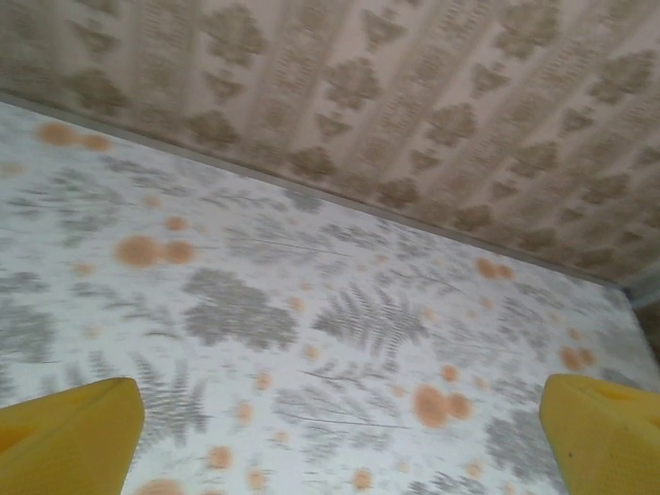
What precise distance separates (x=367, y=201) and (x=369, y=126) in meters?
0.141

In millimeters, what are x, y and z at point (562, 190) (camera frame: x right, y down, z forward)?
(349, -88, 607)

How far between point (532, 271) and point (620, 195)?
0.571 feet

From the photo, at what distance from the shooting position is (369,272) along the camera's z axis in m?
0.537

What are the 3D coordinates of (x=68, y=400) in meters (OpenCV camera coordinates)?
(-0.052, 0.030, 0.079)

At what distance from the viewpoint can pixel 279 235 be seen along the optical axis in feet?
1.678

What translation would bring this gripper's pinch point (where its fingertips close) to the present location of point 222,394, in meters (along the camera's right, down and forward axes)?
(-0.107, 0.104, 0.286)

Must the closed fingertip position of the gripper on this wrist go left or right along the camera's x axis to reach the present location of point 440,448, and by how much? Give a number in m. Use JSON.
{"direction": "right", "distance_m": 0.116}

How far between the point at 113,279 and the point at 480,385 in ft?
1.453

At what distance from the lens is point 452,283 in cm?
58.9

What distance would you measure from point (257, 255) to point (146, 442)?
0.734ft

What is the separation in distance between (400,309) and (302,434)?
0.672 feet

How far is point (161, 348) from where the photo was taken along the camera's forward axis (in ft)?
1.249

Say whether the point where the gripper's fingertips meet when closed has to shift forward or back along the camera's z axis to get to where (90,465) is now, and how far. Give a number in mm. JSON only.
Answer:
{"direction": "back", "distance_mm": 18}

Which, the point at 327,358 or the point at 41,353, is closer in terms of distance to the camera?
the point at 41,353

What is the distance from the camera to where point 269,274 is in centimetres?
47.3

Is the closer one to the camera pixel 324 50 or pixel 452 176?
pixel 324 50

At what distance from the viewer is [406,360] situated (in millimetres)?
484

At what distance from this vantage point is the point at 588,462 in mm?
78

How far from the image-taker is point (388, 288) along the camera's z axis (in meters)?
0.535

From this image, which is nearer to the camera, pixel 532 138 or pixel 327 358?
pixel 327 358

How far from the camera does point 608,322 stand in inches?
27.34

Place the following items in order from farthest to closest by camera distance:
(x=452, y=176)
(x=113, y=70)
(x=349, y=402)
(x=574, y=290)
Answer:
(x=574, y=290)
(x=452, y=176)
(x=113, y=70)
(x=349, y=402)

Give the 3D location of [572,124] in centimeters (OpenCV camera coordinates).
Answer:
(30.9, -16.0, 51.4)

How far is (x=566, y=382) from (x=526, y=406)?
20.01 inches

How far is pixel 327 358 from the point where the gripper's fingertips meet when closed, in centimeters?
36.1

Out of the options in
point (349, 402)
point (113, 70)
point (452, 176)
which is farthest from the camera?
point (452, 176)
